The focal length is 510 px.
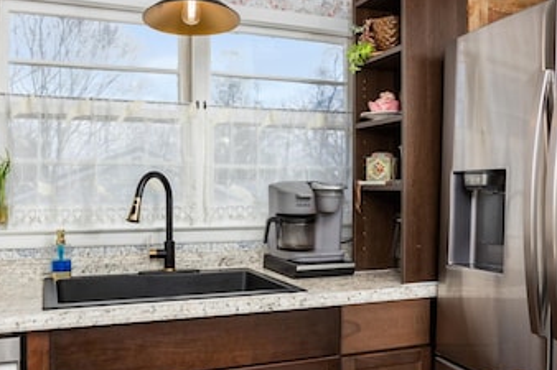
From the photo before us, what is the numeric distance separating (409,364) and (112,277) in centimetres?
121

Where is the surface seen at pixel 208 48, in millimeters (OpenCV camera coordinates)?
(-336, -640, 2391)

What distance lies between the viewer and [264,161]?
98.8 inches

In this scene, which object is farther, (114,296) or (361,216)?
(361,216)

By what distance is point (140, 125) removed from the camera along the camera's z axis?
2260 millimetres

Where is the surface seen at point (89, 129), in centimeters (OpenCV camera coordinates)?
(-82, -24, 216)

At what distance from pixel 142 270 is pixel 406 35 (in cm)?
146

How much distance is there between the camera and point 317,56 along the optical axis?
2.66 m

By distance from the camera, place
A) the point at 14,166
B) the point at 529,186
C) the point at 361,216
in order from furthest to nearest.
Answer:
the point at 361,216, the point at 14,166, the point at 529,186

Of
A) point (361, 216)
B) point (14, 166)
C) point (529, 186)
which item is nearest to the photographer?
point (529, 186)

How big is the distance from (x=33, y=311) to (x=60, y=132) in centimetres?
90

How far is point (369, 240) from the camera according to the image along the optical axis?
2.49 meters

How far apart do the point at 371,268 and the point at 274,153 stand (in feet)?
2.36

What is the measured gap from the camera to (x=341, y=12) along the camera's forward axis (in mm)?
2691

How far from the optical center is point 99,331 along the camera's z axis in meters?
1.51

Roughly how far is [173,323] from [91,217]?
780 mm

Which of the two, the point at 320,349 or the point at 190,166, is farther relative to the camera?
the point at 190,166

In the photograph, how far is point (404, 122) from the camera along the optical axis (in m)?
2.09

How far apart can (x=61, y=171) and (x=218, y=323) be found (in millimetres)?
991

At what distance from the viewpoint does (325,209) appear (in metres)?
2.22

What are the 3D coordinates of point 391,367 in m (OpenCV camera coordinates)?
(0.41, 0.69, 1.97)

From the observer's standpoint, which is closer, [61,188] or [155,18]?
[155,18]

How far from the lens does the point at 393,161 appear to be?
7.87ft
